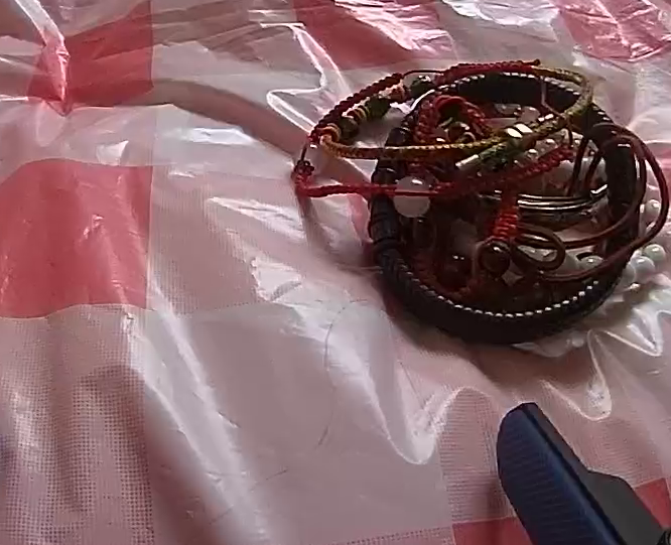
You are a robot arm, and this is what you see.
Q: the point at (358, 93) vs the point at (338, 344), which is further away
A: The farther one is the point at (358, 93).
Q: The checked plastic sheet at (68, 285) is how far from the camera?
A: It's roughly 5.3 inches from the lens.
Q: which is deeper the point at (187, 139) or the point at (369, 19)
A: The point at (369, 19), by depth.
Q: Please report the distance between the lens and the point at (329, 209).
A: 6.8 inches, roughly.
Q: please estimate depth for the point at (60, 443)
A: 4.4 inches from the camera.
